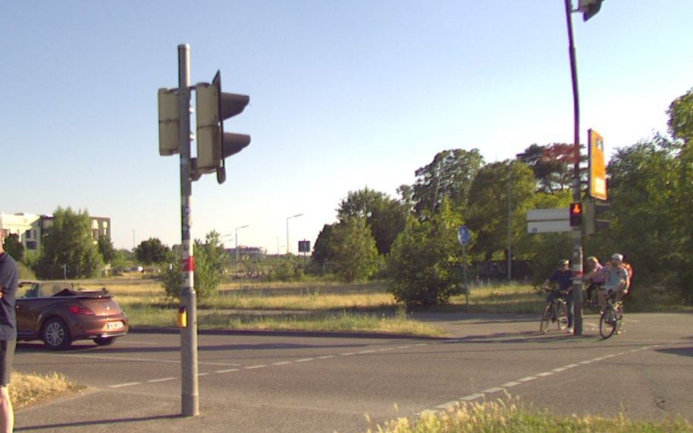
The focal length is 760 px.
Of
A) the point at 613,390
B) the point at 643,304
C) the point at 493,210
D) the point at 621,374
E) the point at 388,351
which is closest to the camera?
the point at 613,390

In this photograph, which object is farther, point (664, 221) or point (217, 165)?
point (664, 221)

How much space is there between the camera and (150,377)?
895cm

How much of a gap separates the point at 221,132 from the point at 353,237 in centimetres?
5469

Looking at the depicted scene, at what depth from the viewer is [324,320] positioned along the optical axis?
19354 mm

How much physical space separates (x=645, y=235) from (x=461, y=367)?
57.4 ft

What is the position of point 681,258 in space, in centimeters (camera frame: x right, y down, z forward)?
(1108, 143, 2785)

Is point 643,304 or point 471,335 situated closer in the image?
point 471,335

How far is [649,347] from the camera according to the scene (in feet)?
47.7

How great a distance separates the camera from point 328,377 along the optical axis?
30.5ft

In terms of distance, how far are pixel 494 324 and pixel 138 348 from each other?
32.6ft

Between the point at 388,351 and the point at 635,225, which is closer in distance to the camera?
the point at 388,351

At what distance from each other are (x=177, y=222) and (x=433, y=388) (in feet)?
11.2

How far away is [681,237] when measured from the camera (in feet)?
83.9

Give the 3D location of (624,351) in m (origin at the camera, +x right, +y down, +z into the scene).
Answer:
(4.49, 2.19, 13.30)

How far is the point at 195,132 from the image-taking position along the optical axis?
7059 millimetres

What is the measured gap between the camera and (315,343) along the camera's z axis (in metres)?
14.9

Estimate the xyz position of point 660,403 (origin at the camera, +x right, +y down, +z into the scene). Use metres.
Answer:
(2.97, 1.76, 7.81)

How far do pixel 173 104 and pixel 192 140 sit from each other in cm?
44

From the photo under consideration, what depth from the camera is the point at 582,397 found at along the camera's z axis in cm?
787

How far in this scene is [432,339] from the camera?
1629 centimetres

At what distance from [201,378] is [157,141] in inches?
125

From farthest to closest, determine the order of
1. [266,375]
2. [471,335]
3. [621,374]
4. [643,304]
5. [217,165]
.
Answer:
[643,304], [471,335], [621,374], [266,375], [217,165]
